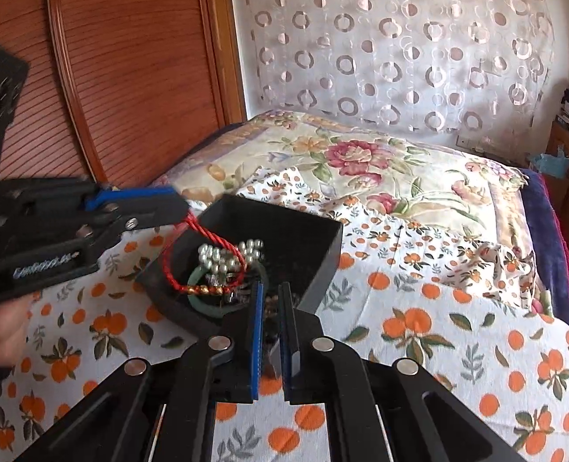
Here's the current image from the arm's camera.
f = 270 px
Q: Is the spot at (243, 4) set back farther from the camera than the spot at (119, 302)? Reply YES or NO.
A: YES
Q: In the actual world, the spot at (119, 302) is how far from the spot at (243, 4), in centimeters? Leave out the unit.
A: 229.9
Q: Tell which is farther away: the spot at (253, 33) or the spot at (464, 201).
A: spot at (253, 33)
